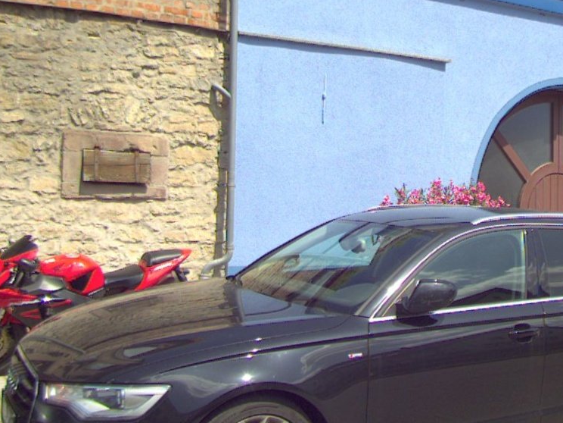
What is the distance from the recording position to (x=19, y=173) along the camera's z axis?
6.77m

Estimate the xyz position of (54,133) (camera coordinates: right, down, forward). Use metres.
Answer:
(-2.06, -0.68, 6.90)

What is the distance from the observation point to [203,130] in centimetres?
743

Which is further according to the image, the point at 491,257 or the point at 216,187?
the point at 216,187

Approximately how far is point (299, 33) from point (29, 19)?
2692mm

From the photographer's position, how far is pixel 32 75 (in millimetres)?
6833

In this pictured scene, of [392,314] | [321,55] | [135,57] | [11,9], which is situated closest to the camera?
[392,314]

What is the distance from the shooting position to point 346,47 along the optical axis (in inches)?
317

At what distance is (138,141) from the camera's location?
7.17 metres

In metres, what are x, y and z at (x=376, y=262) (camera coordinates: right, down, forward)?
(0.69, 0.35, 5.33)

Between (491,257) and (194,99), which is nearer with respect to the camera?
(491,257)

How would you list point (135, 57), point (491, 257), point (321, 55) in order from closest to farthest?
point (491, 257) → point (135, 57) → point (321, 55)

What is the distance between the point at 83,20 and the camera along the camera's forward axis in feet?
22.9

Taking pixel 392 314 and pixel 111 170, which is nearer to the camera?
pixel 392 314

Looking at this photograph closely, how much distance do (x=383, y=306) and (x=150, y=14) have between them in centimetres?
465

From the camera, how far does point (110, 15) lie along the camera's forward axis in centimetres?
710

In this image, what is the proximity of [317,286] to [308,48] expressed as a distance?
3426 millimetres

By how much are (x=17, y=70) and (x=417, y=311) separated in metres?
4.62

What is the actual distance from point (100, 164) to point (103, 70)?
84 cm

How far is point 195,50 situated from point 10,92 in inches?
68.9

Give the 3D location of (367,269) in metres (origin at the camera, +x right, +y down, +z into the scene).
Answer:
(0.62, 0.40, 5.30)

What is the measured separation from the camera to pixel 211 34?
7475 mm

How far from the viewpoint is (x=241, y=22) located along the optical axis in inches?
300
